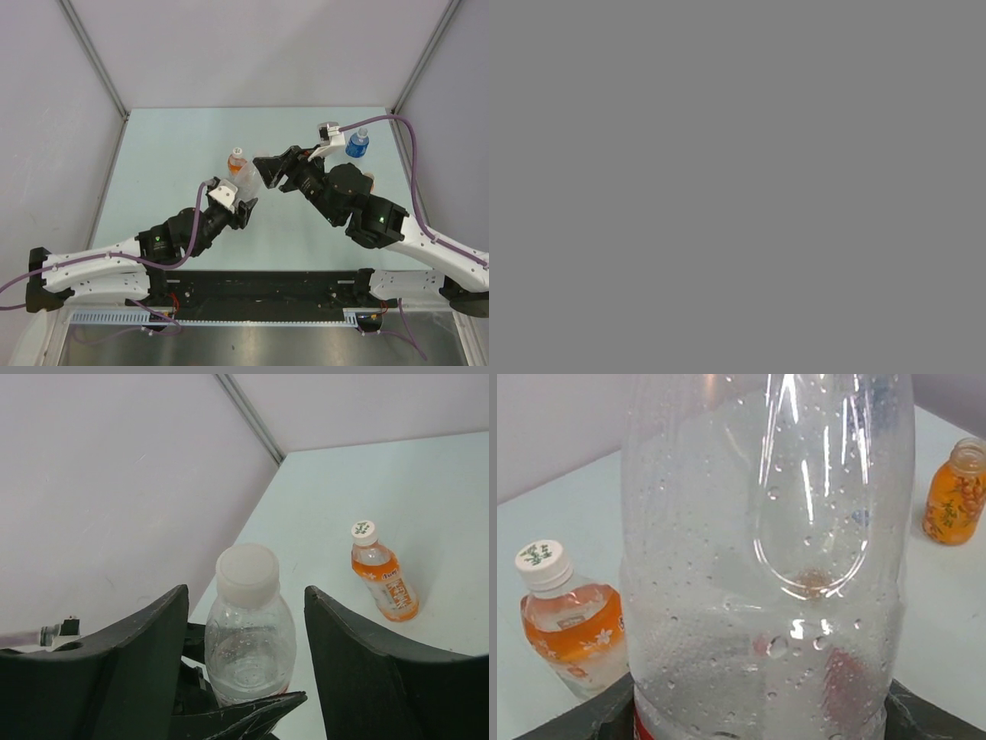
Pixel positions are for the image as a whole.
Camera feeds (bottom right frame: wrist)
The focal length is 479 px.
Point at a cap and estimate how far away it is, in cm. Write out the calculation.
Pixel: (545, 567)
Opposite edges: (532, 542), (555, 588)
Span in the image = sqrt((555 - 532)^2 + (588 - 542)^2) = 51 px
True span: about 3.3 cm
Depth = focal length * true span / span in the image = 479 * 3.3 / 51 = 31.0 cm
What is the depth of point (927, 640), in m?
0.495
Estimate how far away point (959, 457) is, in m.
0.507
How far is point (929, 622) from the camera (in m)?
0.509
